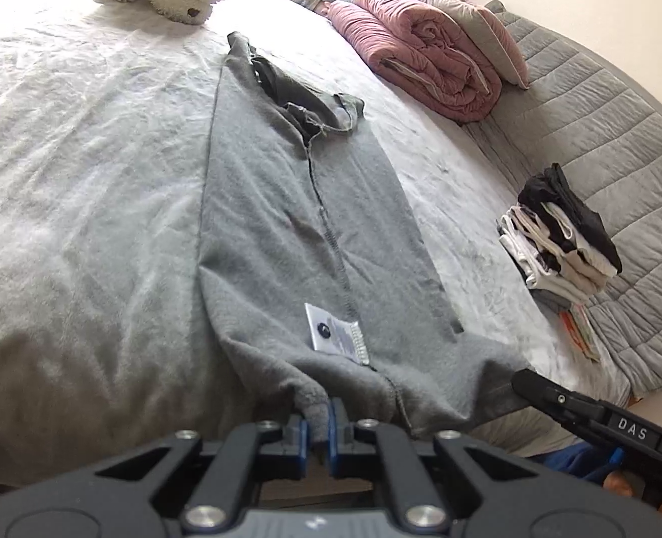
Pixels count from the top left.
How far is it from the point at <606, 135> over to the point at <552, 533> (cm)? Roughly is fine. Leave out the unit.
131
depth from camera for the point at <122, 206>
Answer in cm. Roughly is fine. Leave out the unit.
21
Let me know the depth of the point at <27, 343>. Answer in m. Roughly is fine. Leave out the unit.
0.13
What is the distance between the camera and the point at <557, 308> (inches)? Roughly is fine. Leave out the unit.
26
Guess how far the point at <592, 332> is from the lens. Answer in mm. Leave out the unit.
739
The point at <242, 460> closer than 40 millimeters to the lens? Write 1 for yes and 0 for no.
0
